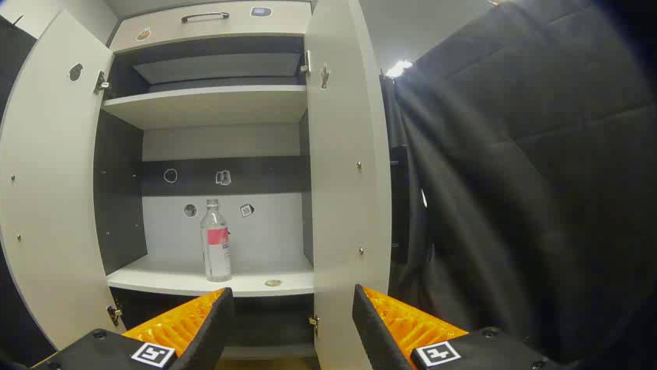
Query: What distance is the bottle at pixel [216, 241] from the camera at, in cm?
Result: Roughly 44.6cm.
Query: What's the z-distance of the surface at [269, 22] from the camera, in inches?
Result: Roughly 18.2in.
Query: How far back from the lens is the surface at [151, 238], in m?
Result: Roughly 0.620m.
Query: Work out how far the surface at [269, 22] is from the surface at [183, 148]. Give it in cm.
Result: Roughly 48.4cm.
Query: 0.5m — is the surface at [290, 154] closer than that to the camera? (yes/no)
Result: No.
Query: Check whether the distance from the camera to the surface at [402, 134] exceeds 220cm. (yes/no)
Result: No.
